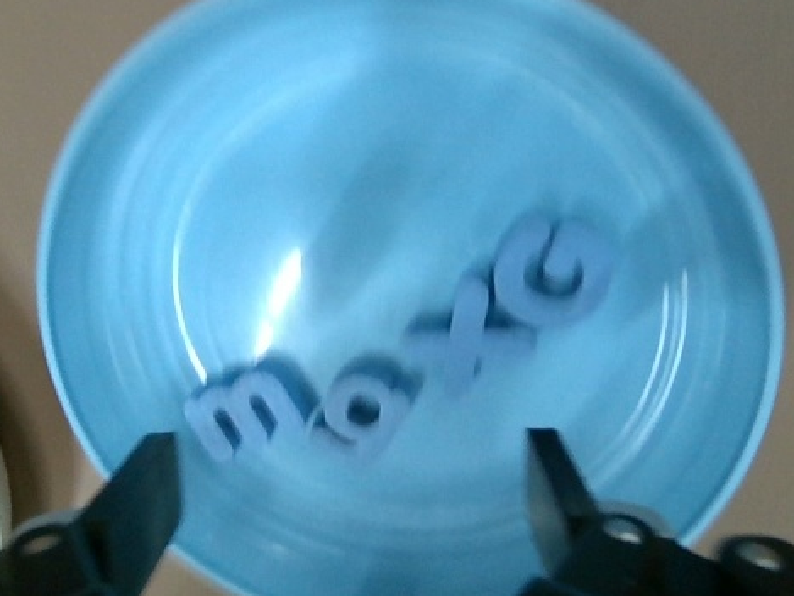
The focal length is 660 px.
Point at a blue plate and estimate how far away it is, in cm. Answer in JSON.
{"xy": [412, 104], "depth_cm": 17.7}
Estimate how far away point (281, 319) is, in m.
0.202
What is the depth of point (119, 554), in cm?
11.4
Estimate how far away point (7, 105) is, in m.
0.199
